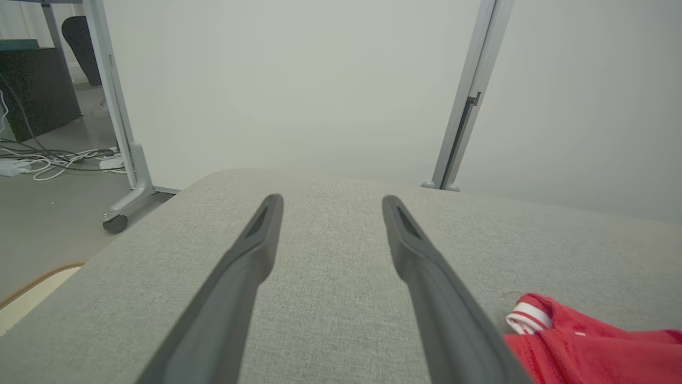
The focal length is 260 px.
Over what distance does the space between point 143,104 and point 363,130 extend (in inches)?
28.21

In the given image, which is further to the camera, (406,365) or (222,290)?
(406,365)

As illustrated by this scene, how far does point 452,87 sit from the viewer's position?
0.658m

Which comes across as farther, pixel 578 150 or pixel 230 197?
pixel 578 150

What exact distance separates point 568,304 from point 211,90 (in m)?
0.891

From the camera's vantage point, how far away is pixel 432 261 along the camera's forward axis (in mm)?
72

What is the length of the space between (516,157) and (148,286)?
839mm

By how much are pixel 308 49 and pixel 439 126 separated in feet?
1.328

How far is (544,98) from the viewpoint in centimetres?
63.3

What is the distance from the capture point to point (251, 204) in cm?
37.5

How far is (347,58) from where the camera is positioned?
66.8 cm

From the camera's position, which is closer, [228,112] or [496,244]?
[496,244]

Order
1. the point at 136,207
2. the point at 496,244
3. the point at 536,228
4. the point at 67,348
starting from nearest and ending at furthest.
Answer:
the point at 67,348 → the point at 496,244 → the point at 536,228 → the point at 136,207

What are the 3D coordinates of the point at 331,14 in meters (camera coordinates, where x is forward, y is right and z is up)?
(0.629, -0.017, 0.416)

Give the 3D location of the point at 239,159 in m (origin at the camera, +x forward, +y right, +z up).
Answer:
(0.860, -0.328, 0.083)

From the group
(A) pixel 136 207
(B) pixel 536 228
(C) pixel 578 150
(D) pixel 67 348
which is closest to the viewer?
(D) pixel 67 348

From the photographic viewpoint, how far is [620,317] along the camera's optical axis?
0.759 ft

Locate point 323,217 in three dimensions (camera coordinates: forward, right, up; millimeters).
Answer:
(351, -21, -44)

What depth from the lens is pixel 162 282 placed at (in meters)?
0.246

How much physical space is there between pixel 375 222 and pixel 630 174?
0.825 m

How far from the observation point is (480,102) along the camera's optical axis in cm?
66.5

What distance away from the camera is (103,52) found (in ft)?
2.526

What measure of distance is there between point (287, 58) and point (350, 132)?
259 mm
